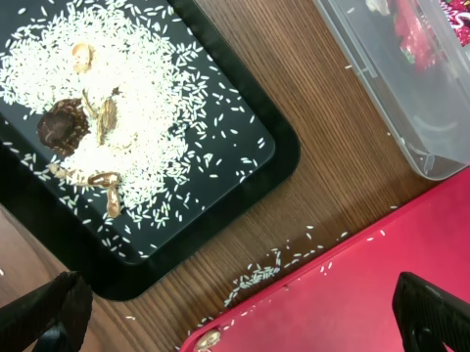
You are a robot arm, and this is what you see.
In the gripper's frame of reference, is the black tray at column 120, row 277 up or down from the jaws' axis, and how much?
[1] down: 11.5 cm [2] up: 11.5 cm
[1]
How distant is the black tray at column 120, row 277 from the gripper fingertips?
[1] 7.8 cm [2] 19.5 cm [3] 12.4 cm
[2]
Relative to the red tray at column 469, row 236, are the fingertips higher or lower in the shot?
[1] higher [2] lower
[2]
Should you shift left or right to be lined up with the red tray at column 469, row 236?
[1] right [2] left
[1]
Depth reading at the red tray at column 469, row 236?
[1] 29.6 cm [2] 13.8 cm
[1]
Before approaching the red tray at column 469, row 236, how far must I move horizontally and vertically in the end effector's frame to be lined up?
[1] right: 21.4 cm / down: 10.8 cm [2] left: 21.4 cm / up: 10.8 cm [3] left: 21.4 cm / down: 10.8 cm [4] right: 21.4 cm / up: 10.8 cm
[1]
